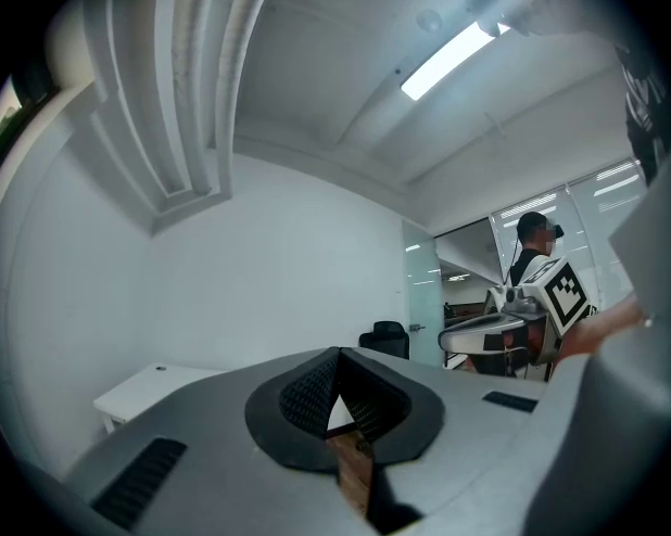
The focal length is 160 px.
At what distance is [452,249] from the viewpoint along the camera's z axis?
3.050 m

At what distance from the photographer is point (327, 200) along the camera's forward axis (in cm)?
155.2

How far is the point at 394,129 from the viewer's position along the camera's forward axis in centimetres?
172.6

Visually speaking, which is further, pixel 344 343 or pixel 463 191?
pixel 463 191

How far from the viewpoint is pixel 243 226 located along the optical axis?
112.8 centimetres

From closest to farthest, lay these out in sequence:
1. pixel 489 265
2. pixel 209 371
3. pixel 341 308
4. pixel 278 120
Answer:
1. pixel 209 371
2. pixel 341 308
3. pixel 278 120
4. pixel 489 265

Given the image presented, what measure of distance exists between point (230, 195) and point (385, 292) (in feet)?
5.522

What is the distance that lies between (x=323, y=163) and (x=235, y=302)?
5.982 feet

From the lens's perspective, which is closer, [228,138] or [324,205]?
[228,138]

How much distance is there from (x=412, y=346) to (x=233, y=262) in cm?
197.7

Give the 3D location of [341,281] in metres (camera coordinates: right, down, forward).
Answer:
(0.053, 0.120, 1.437)

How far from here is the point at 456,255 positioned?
3120 millimetres

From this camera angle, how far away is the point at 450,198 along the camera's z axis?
2124 mm

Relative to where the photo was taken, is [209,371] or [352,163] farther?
[352,163]

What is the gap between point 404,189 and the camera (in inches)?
102.25

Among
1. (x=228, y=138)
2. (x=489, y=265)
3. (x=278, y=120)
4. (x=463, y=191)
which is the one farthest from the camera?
(x=489, y=265)

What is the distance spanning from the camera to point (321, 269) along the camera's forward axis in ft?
4.498

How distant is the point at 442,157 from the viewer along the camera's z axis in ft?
6.709

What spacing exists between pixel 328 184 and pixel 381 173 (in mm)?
1270

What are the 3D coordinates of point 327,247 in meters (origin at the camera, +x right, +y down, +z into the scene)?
(-0.072, -0.178, 1.439)

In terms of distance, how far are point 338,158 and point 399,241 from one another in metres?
1.351

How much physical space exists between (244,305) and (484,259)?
5347mm

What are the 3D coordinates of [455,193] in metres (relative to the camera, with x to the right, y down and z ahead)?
(1.847, -1.152, 2.057)
